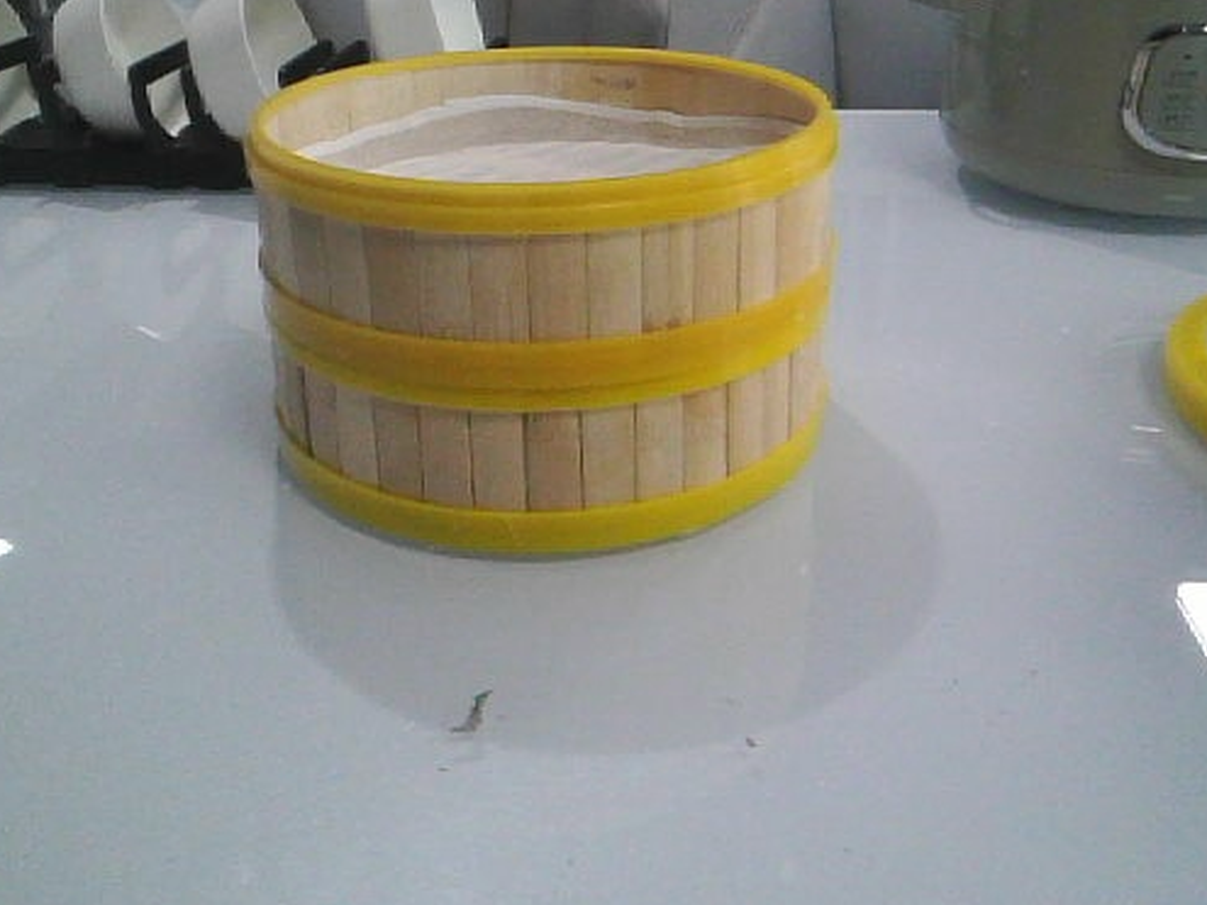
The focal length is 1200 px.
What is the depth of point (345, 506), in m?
0.418
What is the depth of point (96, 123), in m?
0.773
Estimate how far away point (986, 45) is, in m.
0.704
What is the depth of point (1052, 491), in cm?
44.2
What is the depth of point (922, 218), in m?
0.724
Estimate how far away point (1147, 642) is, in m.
0.363
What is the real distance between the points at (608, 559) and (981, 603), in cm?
12.2
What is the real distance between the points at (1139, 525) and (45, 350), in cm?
47.8
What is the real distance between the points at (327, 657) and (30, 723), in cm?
8.1
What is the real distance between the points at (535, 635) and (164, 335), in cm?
29.6
